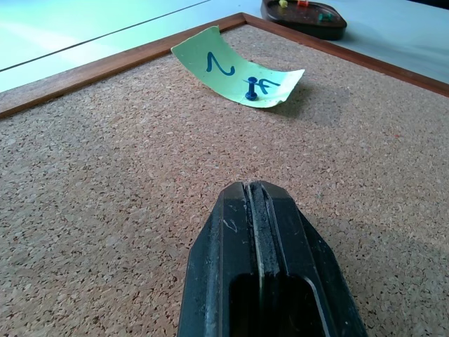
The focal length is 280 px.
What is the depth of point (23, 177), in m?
0.109
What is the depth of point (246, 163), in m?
0.129
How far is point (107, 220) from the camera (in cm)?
10.1
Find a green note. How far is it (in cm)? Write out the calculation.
Position in the image: (205, 53)
Opposite edges: (182, 42), (288, 95)
Size in the image = √((288 − 182)² + (95 − 42)²) = 119 px
Actual size ≈ 7.3 cm
Distance = focal length × actual size / size in the image = 280 × 7.3 / 119 = 17.2 cm
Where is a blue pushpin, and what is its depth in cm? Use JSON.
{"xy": [250, 95], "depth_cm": 16.7}
